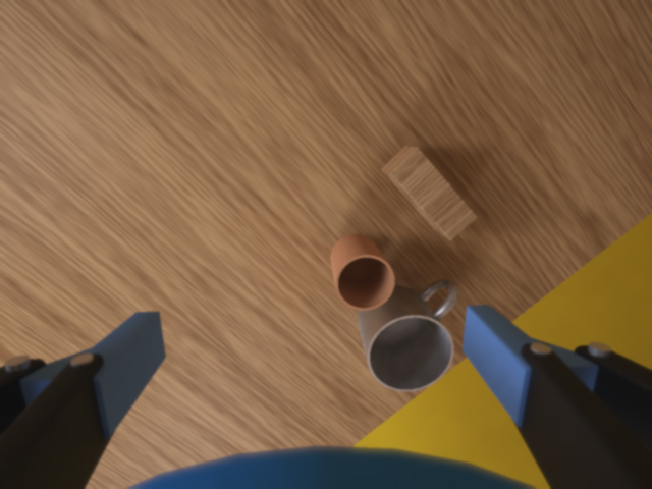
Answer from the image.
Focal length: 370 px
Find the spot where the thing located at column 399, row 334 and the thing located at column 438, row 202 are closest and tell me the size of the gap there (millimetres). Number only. 44
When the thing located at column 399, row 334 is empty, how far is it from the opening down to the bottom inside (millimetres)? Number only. 69
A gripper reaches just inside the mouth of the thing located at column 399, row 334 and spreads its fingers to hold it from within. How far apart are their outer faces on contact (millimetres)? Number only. 79
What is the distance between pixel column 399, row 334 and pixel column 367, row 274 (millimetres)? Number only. 85
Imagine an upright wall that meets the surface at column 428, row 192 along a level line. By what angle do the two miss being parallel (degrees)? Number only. 90
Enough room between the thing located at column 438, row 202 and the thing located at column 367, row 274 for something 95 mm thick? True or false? False.
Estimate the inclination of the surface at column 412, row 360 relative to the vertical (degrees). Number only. 1
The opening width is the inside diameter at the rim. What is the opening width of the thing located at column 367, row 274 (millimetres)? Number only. 49
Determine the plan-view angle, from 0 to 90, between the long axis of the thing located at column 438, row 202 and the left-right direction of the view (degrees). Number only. 46
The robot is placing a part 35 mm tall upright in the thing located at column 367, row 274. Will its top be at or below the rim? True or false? True.
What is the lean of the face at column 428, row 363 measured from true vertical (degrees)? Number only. 1
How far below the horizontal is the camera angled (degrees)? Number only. 73
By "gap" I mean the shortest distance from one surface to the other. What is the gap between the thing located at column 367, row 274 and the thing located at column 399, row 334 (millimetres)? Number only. 19
